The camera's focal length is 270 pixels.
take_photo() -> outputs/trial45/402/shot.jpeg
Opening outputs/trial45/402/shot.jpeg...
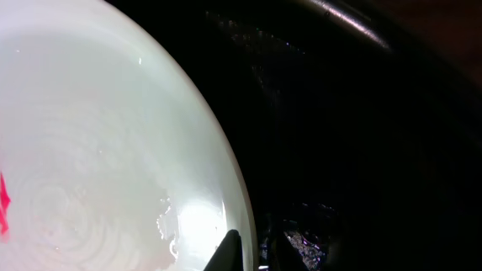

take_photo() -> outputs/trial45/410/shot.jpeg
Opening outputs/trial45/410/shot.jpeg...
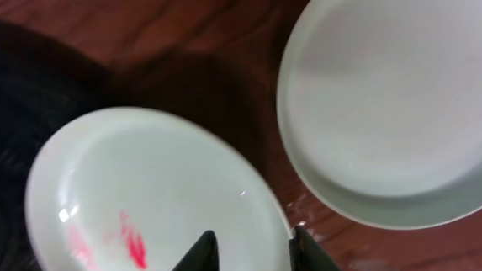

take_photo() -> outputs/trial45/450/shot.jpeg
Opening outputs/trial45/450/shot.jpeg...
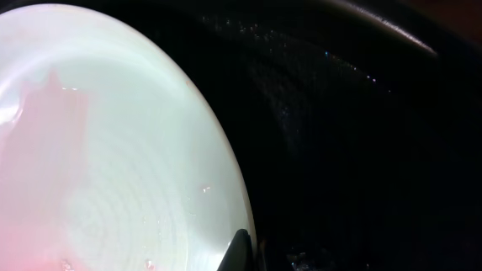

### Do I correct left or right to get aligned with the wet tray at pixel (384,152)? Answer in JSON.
{"value": "right"}

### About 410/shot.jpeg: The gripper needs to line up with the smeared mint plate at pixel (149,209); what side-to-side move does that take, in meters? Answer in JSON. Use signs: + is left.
{"left_m": 0.072}

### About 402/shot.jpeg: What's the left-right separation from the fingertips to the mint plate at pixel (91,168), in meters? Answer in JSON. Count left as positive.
{"left_m": 0.069}

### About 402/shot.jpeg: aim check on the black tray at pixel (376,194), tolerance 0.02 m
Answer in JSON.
{"value": false}

